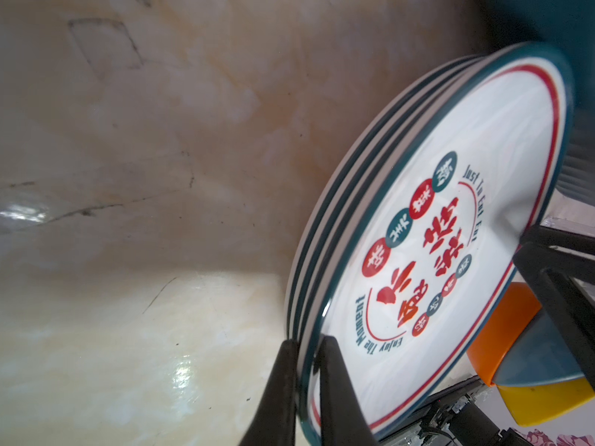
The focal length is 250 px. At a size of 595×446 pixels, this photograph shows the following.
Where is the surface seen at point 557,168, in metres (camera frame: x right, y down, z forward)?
(0.161, -0.031, 0.148)

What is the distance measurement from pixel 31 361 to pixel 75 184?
6.2cm

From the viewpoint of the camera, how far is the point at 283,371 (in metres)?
0.076

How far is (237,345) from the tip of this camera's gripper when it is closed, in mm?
52

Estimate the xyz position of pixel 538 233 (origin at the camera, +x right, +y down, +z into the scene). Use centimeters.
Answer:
(17.1, 0.7, 17.1)

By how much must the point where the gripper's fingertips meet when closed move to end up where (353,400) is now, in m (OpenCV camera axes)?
(0.013, -0.004, -0.030)

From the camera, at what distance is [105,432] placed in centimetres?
11.6

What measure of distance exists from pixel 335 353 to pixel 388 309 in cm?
7.0

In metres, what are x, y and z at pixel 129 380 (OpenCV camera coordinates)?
(-0.071, 0.062, 0.111)

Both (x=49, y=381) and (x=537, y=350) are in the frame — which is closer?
(x=49, y=381)

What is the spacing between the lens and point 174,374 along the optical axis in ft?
0.399

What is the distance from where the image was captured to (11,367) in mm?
87

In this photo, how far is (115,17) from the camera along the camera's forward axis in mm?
63

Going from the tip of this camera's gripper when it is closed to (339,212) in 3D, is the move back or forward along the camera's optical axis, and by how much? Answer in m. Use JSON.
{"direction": "back", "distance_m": 0.019}

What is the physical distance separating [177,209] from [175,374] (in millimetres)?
79

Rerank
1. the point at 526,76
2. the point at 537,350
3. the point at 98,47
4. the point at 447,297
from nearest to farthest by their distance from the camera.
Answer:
the point at 98,47
the point at 526,76
the point at 447,297
the point at 537,350

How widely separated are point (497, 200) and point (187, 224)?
177 millimetres

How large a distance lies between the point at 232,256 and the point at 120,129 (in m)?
0.058

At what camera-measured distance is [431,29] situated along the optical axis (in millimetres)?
109

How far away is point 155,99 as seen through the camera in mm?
74

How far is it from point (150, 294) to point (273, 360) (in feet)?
0.284

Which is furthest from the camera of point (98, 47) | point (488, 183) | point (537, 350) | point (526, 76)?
point (537, 350)

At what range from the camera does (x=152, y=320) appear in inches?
4.11

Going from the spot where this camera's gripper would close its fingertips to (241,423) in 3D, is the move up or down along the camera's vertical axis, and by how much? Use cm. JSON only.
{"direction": "down", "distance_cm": 7.3}

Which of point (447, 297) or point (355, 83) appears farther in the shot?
point (447, 297)

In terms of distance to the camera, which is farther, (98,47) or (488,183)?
(488,183)

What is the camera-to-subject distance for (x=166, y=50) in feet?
0.230
